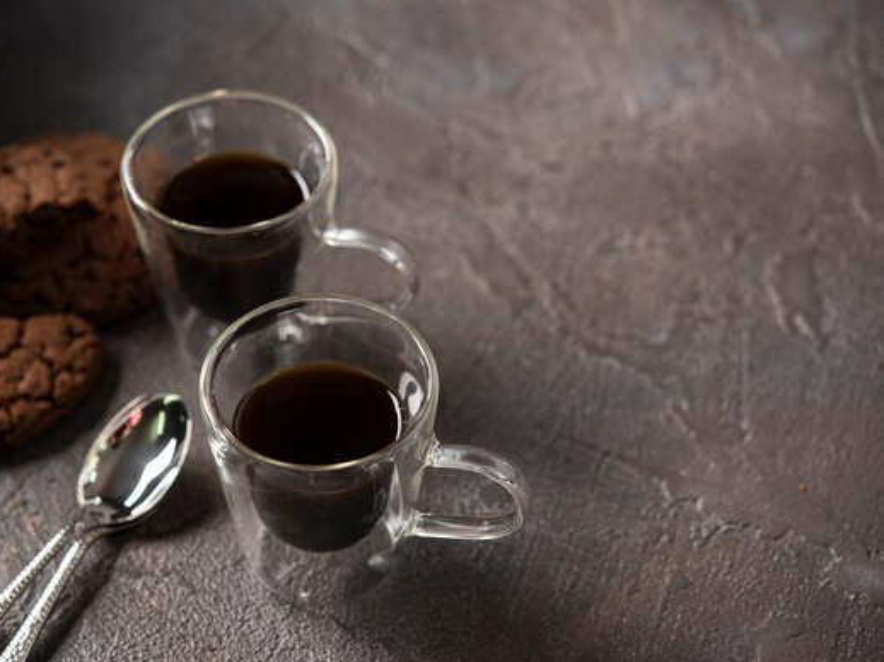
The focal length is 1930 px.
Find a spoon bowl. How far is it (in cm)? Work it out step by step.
Location: (133, 461)
Opposite edges: (91, 526), (178, 396)
Apparent size = √((178 − 91)² + (526 − 396)²) = 156 px
Actual size ≈ 4.3 cm
Depth = focal length × actual size / apparent size = 1930 × 4.3 / 156 = 53.2 cm
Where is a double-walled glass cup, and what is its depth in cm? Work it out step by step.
Location: (340, 497)
Opposite edges: (258, 309), (395, 558)
Apparent size = √((395 − 258)² + (558 − 309)²) = 284 px
Actual size ≈ 7.5 cm
Depth = focal length × actual size / apparent size = 1930 × 7.5 / 284 = 51.0 cm
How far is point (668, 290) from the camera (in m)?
0.582
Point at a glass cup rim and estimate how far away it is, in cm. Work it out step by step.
Location: (306, 301)
Opposite edges: (198, 383), (437, 374)
Apparent size = √((437 − 198)² + (383 − 374)²) = 239 px
Actual size ≈ 6.1 cm
Depth = focal length × actual size / apparent size = 1930 × 6.1 / 239 = 49.3 cm
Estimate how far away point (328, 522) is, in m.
0.495
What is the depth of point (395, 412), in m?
0.503
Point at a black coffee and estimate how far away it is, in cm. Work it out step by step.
Location: (319, 439)
Opposite edges: (318, 362), (321, 550)
Apparent size = √((321 − 318)² + (550 − 362)²) = 188 px
Actual size ≈ 4.9 cm
Depth = focal length × actual size / apparent size = 1930 × 4.9 / 188 = 50.3 cm
